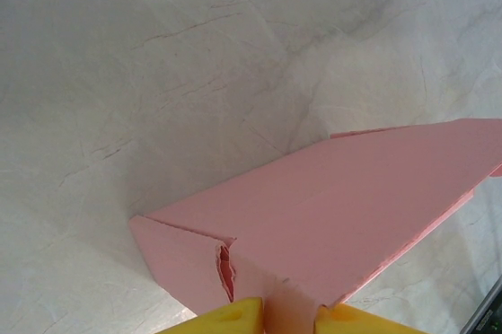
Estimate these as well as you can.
[INFO] lateral move to align with the paper box at (359, 209): Right: 2.5 cm.
